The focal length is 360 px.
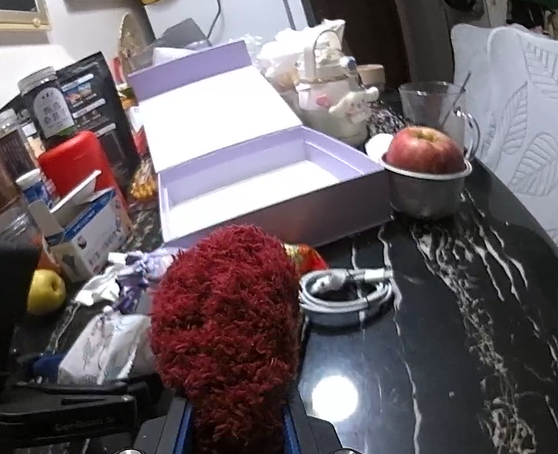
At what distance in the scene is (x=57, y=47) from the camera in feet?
2.242

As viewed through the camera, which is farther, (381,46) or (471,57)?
(381,46)

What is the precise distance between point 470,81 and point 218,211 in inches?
32.92

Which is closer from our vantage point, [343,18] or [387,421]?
[387,421]

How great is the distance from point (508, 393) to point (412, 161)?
0.209 m

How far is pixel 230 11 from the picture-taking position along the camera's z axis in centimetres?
103.3

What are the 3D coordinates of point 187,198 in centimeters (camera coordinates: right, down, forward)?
(-12.9, -4.3, 49.9)

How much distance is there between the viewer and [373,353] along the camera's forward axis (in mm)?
223

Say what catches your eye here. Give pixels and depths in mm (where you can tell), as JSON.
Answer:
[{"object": "metal bowl", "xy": [427, 196], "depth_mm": 316}, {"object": "coiled cable", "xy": [346, 290]}]

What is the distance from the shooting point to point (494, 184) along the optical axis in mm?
391

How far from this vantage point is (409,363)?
209 millimetres

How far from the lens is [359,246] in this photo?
13.01 inches

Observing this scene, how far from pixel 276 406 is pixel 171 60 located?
0.634 m

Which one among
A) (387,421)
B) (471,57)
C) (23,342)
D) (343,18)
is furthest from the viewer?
(343,18)

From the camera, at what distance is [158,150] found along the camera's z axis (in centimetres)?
50.7

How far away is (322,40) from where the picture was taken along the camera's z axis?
1.588 feet

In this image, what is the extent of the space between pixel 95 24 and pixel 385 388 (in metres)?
1.160

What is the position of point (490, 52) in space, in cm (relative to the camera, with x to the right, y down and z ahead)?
(37.2, -32.3, 49.5)
